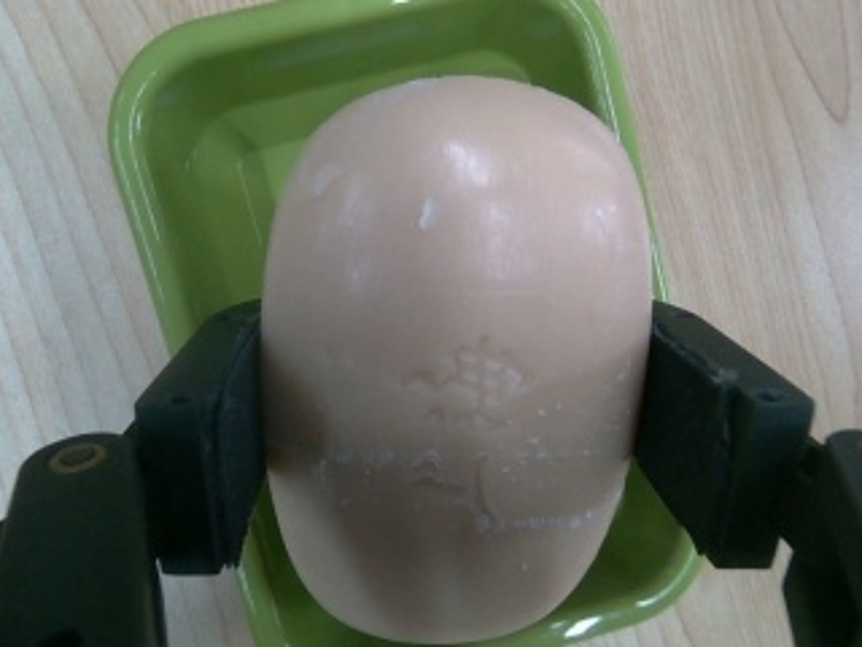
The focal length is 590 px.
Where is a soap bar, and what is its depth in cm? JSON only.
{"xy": [459, 281], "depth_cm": 7.2}
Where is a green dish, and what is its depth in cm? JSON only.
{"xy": [230, 87], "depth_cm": 11.7}
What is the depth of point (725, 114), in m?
0.145
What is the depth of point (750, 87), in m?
0.145
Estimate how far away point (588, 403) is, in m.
0.081
